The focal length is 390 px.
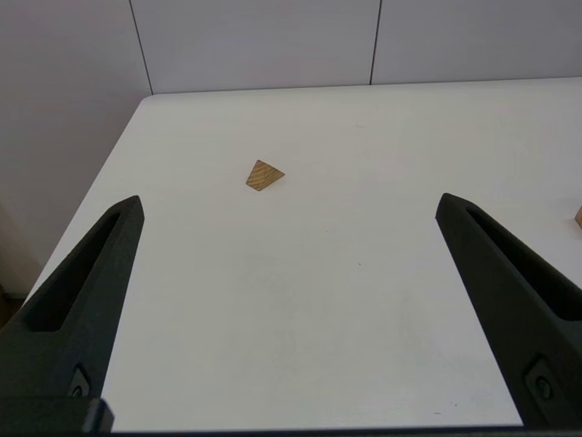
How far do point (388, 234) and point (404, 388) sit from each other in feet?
0.56

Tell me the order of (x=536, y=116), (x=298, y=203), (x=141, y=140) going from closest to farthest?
(x=298, y=203) < (x=141, y=140) < (x=536, y=116)

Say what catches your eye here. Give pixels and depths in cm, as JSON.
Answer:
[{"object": "small triangular block", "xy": [265, 175], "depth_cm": 50.3}]

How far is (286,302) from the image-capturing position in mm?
355

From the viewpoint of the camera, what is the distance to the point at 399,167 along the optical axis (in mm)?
522

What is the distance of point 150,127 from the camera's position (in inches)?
23.94

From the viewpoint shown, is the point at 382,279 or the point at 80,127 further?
the point at 80,127

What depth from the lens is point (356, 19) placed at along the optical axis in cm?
64.7

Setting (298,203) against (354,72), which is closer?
(298,203)

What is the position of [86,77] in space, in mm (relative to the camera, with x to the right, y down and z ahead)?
(-366, -252, 676)

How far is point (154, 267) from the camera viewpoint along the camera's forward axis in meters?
0.39

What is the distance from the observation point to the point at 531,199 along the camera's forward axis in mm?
470

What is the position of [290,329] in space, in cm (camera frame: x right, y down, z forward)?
(-0.1, 9.5, 33.4)

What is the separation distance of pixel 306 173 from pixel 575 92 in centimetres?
52.2

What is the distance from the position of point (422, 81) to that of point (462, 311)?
1.659 ft

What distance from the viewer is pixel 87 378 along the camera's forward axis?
7.1cm

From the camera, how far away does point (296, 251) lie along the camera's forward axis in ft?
1.32

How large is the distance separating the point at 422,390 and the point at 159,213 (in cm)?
32.4
